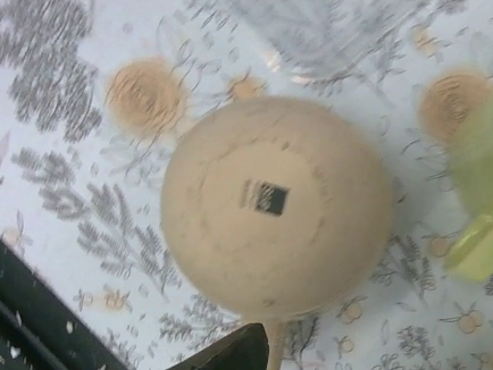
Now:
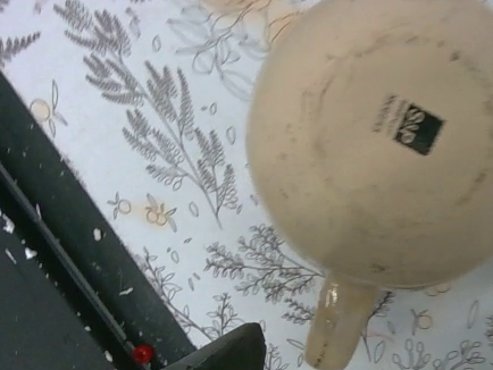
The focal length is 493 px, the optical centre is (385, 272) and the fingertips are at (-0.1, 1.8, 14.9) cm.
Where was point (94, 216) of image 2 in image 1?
[64, 312]
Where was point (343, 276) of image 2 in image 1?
[252, 315]
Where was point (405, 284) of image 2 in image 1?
[296, 311]
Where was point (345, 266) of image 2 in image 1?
[248, 306]
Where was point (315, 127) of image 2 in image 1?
[200, 211]
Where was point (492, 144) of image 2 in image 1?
[324, 199]
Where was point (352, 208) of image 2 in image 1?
[237, 262]
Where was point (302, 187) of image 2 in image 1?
[200, 254]
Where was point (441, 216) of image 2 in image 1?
[300, 255]
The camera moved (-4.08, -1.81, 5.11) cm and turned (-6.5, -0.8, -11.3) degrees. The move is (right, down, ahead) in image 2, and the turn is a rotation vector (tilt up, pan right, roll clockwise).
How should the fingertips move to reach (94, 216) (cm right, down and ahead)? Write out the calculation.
Match in image 1: (64, 312)
Lens distortion: small
Without the rotation = (64, 312) rotated by (6.5, 0.8, 11.3) degrees = (76, 194)
Shift in y = 194 - 216 = -22 px
Pixels from centre = 194 - 272 = -78 px
Depth = (focal length * move down - pixels from centre * move ahead) / shift = (493 * (-1.81) - (-78) * 5.11) / (-22) = (-892.33 - (-398.58)) / (-22) = -493.75 / (-22) = 22.4 cm
Right of the camera = (x - centre x) * depth / focal length = (94 - 385) * 22.4 / 493 = -13.2 cm
Down from the camera = (y - centre y) * depth / focal length = (216 - 272) * 22.4 / 493 = -2.5 cm
Offset = (right, down, depth) - fingertips = (-13.2, -2.5, 22.4) - (-0.1, 1.8, 14.9) = (-13.1, -4.3, 7.5) cm
Is that point where the fingertips would close? no
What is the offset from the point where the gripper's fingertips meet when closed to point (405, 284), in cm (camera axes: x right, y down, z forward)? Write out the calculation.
Match in image 1: (296, 311)
Lens distortion: small
Without the rotation = (296, 311) rotated by (6.5, 0.8, 11.3) degrees = (303, 238)
Shift in x = 303 - 405 = -102 px
Pixels from centre = 303 - 385 = -82 px
Depth = (focal length * move right - pixels from centre * move ahead) / shift = (493 * (-4.08) - (-82) * 5.11) / (-102) = (-2011.44 - (-419.02)) / (-102) = -1592.42 / (-102) = 15.6 cm
Right of the camera = (x - centre x) * depth / focal length = (405 - 385) * 15.6 / 493 = 0.6 cm
Down from the camera = (y - centre y) * depth / focal length = (284 - 272) * 15.6 / 493 = 0.4 cm
Offset = (right, down, depth) - fingertips = (0.6, 0.4, 15.6) - (-0.1, 1.8, 14.9) = (0.7, -1.4, 0.7) cm
Is that point where the fingertips would close? no
